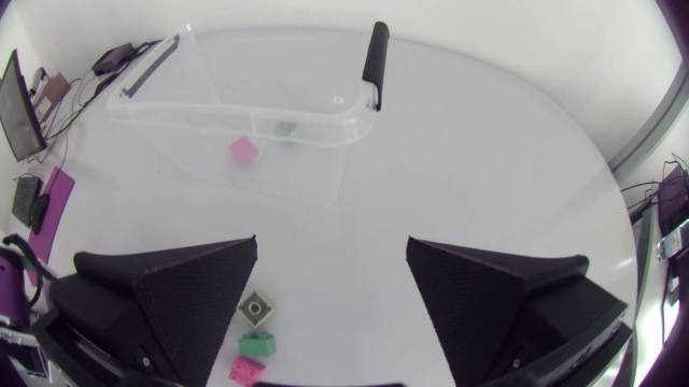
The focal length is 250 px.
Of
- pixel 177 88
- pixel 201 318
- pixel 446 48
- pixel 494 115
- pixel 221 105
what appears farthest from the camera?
pixel 446 48

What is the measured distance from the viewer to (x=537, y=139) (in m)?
0.361

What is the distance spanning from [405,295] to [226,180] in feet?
0.904

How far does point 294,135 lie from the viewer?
0.477 feet

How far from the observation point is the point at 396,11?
1.494 feet

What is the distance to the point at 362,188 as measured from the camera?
31.4 centimetres

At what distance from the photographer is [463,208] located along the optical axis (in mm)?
297

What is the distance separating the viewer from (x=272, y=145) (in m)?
0.200

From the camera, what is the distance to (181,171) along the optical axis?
0.334 m

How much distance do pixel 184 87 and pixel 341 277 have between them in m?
0.337

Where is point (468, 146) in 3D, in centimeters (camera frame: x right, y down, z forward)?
(21.4, -5.5, 34.8)

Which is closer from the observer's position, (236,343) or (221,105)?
(221,105)

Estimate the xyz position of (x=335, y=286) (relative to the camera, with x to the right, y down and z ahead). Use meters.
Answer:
(0.001, 0.117, 0.255)

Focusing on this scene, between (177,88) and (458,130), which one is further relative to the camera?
(458,130)

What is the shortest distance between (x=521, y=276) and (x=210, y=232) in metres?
0.323

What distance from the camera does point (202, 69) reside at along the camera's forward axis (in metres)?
0.308

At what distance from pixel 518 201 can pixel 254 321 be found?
393 millimetres

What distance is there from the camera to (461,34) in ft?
1.484

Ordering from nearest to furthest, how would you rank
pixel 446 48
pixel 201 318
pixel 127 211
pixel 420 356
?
pixel 201 318 < pixel 420 356 < pixel 127 211 < pixel 446 48

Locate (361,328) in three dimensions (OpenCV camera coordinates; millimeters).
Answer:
(29, 160, 231)

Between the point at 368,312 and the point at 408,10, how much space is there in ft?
1.934

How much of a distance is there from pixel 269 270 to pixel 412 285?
0.544 ft

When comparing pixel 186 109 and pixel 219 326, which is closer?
pixel 219 326
